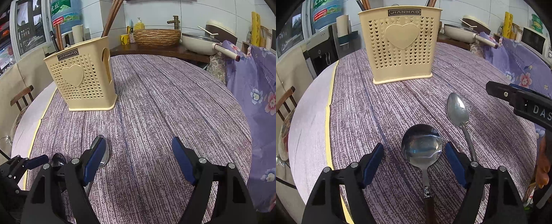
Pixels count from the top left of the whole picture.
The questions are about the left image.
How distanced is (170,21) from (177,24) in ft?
0.251

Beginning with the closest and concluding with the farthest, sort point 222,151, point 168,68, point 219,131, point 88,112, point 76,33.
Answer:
point 222,151 → point 219,131 → point 88,112 → point 168,68 → point 76,33

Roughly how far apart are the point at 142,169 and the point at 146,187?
2.9 cm

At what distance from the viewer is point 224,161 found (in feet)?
0.426

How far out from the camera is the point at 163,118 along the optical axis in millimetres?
215

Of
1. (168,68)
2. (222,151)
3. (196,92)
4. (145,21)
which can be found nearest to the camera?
(222,151)

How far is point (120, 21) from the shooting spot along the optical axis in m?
0.814

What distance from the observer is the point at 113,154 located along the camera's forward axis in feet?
0.548

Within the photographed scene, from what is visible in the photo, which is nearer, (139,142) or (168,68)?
(139,142)

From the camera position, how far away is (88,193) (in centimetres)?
11.7

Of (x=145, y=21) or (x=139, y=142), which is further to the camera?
(x=145, y=21)

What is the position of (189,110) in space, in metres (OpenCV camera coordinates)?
(0.112, -0.004, 0.225)

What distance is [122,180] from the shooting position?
13.5cm

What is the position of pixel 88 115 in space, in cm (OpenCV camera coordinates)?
(-11.4, 0.7, 23.9)

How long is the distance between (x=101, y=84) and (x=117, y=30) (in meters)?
0.967

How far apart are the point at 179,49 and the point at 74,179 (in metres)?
0.849

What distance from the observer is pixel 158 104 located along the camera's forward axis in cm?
24.6

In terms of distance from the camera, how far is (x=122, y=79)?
1.146 ft

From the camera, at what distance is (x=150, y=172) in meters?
0.142

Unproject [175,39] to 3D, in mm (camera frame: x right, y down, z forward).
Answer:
(262, -511, 624)

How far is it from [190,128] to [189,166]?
14.0 cm

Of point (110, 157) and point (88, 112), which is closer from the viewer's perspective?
point (110, 157)

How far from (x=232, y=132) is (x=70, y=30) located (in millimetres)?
1096
